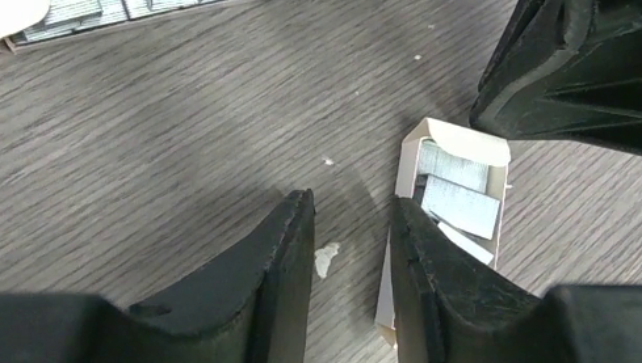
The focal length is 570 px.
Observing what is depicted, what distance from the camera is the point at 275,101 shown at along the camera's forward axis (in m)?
0.156

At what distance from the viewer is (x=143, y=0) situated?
0.136 m

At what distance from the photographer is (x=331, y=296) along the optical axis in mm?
162

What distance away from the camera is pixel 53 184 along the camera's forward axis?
13.6 cm

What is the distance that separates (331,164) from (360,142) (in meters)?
0.011

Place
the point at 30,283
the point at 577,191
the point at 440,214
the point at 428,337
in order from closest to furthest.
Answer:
the point at 428,337
the point at 30,283
the point at 440,214
the point at 577,191

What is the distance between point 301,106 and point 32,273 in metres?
0.077

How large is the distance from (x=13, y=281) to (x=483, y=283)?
10.5cm

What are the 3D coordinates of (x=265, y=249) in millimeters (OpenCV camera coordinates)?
(-10, 12, 104)

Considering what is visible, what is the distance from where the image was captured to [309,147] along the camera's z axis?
16.0 centimetres

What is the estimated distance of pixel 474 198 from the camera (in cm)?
16.3

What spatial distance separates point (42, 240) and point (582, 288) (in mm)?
129

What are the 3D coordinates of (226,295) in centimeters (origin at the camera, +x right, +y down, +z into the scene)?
(-1.3, 1.6, 8.4)

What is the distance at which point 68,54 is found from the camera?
0.137 meters

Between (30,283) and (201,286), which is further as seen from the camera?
(30,283)

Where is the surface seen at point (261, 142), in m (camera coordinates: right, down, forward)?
(-0.016, -0.011, 0.155)

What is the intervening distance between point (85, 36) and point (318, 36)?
0.061 metres

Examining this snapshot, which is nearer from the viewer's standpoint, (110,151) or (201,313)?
(201,313)

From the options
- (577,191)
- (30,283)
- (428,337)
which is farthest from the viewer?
(577,191)

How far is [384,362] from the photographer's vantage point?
167 mm

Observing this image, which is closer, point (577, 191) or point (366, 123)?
point (366, 123)

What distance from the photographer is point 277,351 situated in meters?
0.092
